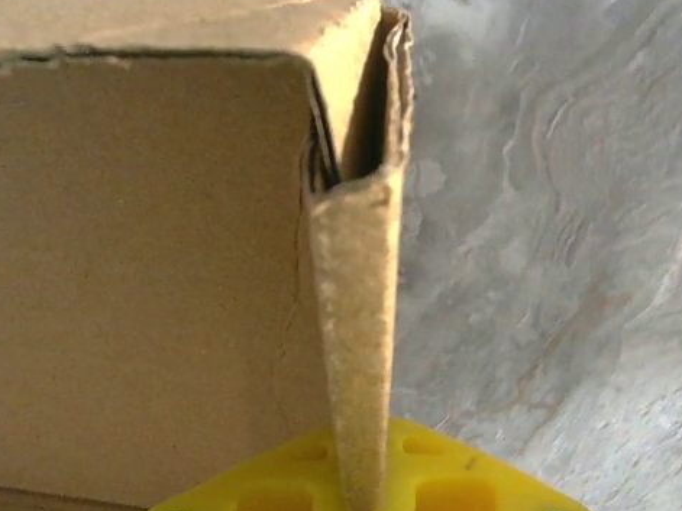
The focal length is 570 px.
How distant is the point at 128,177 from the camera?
0.09 metres

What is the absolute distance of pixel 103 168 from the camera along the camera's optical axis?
0.287 ft

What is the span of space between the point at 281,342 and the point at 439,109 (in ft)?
0.26

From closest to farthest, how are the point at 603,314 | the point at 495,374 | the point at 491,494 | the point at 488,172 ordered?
the point at 491,494
the point at 488,172
the point at 603,314
the point at 495,374

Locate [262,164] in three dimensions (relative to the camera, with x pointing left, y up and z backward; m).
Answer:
(0.012, 0.014, -0.084)

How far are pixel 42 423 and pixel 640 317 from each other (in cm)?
17.2

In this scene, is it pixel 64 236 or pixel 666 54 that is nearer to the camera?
pixel 64 236

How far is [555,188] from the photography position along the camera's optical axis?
0.16 meters

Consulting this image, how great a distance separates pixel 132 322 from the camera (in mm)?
109

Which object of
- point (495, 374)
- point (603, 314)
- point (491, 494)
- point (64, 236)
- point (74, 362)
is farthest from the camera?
point (495, 374)

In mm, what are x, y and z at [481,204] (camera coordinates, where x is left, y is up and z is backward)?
(-41, 15, -164)

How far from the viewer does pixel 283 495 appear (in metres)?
0.07

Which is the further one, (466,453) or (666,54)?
(666,54)

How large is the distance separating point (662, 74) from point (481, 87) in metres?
0.04

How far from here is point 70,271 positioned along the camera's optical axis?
0.10m

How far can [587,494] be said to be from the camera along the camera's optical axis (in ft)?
0.76

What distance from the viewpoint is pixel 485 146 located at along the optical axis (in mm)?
154

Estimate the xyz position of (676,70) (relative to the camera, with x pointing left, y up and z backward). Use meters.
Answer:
(-0.083, 0.046, -0.134)

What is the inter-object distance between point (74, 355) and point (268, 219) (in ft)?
0.19

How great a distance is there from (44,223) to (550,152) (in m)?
0.12

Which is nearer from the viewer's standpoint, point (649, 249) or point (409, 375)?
point (649, 249)

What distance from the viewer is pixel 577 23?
132 mm

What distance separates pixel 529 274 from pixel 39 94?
0.14 metres
